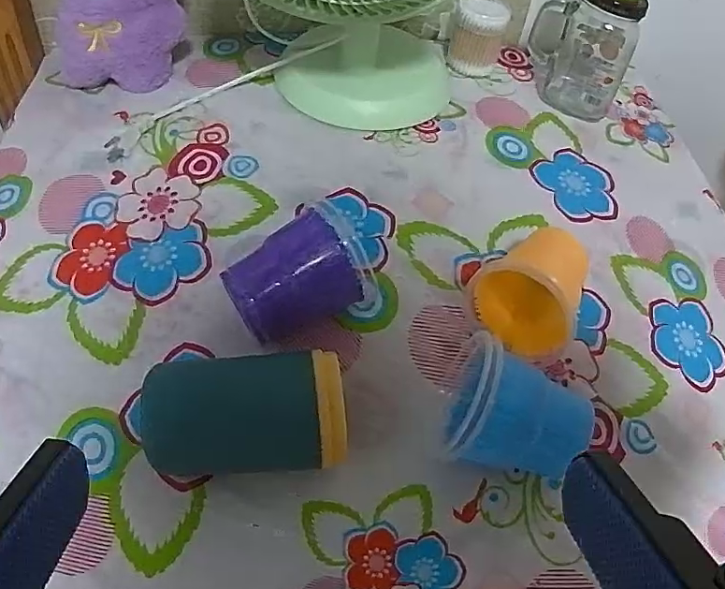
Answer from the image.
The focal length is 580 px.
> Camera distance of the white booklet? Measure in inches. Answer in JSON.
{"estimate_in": null}
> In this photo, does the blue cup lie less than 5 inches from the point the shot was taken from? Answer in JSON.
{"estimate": false}
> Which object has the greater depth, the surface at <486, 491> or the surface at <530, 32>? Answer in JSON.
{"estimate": "surface at <530, 32>"}
